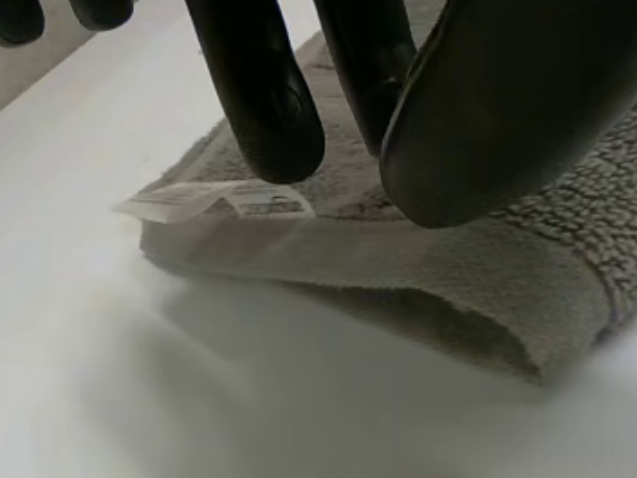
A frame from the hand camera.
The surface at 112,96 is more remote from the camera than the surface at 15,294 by one hundred sixty-seven millimetres.
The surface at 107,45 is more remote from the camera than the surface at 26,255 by two hundred fifty-six millimetres.
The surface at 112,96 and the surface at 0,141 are one hundred fourteen millimetres apart.
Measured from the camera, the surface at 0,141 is five hundred seventeen millimetres away.
